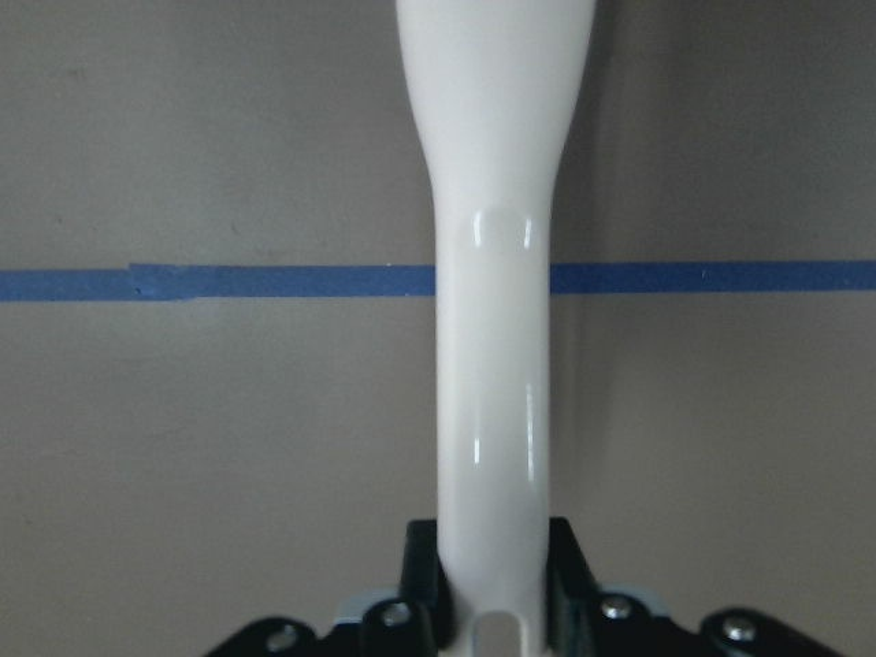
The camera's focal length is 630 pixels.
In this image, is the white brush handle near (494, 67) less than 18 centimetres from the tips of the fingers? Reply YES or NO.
YES
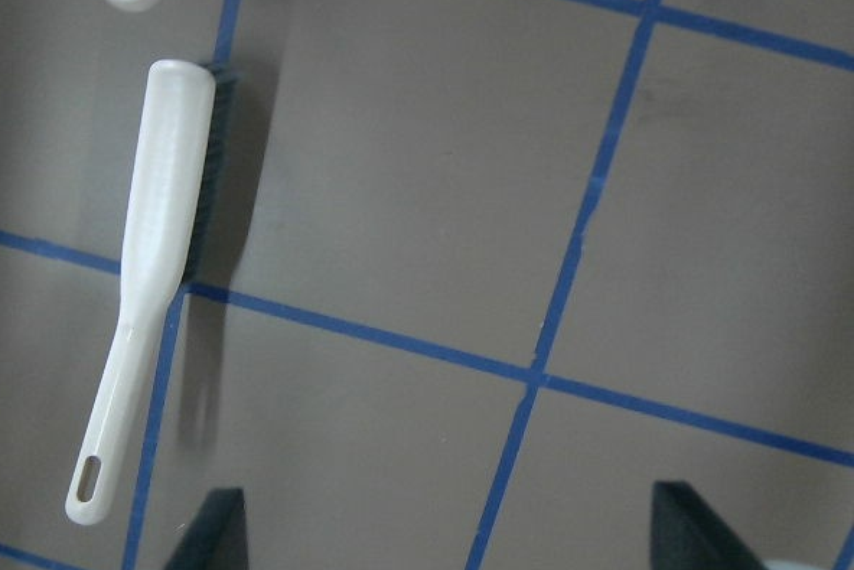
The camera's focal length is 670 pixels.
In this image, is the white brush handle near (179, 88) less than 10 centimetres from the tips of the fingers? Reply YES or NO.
NO
